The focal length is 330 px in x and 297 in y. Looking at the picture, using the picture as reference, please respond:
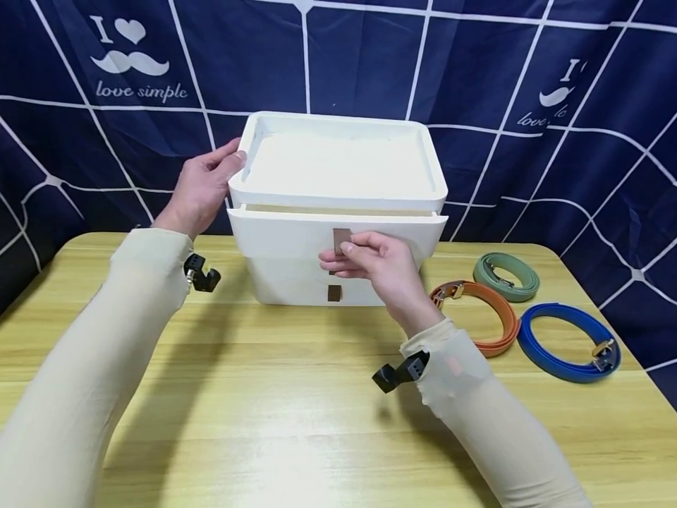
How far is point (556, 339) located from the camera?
534 mm

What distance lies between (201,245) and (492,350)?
566 millimetres

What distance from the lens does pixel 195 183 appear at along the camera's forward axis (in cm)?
38.9

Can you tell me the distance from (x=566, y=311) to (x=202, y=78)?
70.5 cm

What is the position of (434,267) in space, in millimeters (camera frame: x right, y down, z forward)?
(196, 30, 657)

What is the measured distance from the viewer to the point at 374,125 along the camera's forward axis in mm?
519

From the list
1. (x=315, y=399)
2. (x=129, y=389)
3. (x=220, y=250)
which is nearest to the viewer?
(x=129, y=389)

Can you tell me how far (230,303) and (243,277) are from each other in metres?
0.064

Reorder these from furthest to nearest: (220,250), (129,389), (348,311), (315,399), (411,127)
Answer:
(220,250)
(348,311)
(411,127)
(315,399)
(129,389)

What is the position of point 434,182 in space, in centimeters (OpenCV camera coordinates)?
(12.7, -10.5, 42.8)

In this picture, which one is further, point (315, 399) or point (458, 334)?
point (315, 399)

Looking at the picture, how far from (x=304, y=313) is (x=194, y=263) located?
235 millimetres

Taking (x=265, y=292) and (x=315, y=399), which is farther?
(x=265, y=292)

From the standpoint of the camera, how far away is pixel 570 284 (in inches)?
26.05

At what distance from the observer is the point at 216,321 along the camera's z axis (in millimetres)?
534

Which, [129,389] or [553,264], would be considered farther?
[553,264]

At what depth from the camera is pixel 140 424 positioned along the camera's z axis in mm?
422

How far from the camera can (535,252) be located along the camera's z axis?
730 mm

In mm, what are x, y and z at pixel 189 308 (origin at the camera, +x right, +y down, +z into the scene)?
(-242, 98, 552)

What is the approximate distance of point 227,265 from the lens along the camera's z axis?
2.038ft

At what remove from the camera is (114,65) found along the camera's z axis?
1.495ft

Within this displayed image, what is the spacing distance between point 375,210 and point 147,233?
252mm

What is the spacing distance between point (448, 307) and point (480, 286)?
7.1cm
